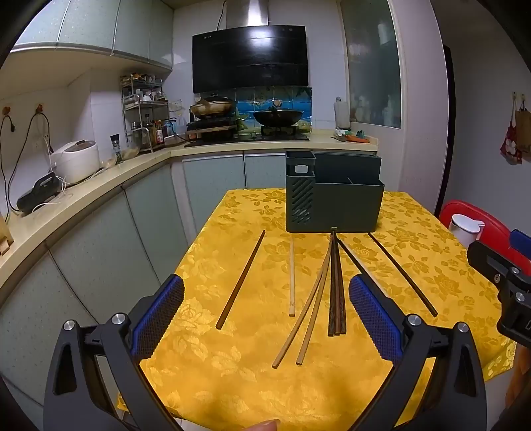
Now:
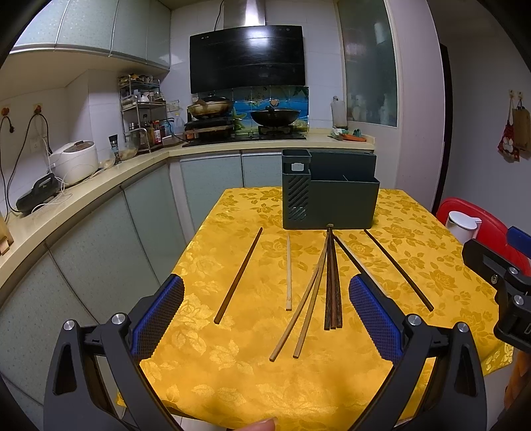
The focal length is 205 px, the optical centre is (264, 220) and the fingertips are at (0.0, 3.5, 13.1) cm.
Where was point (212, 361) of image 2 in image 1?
[214, 367]
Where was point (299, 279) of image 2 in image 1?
[302, 284]
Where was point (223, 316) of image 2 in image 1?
[225, 321]
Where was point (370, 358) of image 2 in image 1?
[374, 364]
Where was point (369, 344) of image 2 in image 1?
[373, 350]
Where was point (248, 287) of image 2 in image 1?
[250, 291]
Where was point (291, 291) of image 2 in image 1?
[294, 296]
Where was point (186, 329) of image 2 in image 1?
[187, 334]
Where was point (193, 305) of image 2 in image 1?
[194, 309]
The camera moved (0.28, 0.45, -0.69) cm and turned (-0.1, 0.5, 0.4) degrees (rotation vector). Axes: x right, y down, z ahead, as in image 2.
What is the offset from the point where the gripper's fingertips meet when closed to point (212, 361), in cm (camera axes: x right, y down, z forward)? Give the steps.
Match in image 1: (214, 367)
Lens distortion: too large to triangulate
Estimated depth: about 19.5 cm
Right of the camera: about -6.2 cm
Down from the camera: about 16.8 cm
From the fingertips = (right, down, depth) - fingertips = (-6.2, 16.8, 19.5) - (0.0, 3.5, 13.1) = (-6.2, 13.3, 6.4) cm
If I closed now, would that point be between the fingertips? no
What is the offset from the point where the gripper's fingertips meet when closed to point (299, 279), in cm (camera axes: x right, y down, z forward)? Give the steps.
Match in image 1: (302, 284)
Lens distortion: small
With the camera's turn undone = (302, 284) rotated by (0.1, -0.5, -0.4) degrees = (301, 283)
Disparity in y = 283 - 279 = 4 px, too small to triangulate
Estimated depth: about 31.6 cm
Right of the camera: about 5.5 cm
Down from the camera: about 9.6 cm
From the fingertips = (right, down, depth) - fingertips = (5.5, 9.6, 31.6) - (0.0, 3.5, 13.1) = (5.5, 6.1, 18.5) cm
If I closed now, would that point be between the fingertips? no
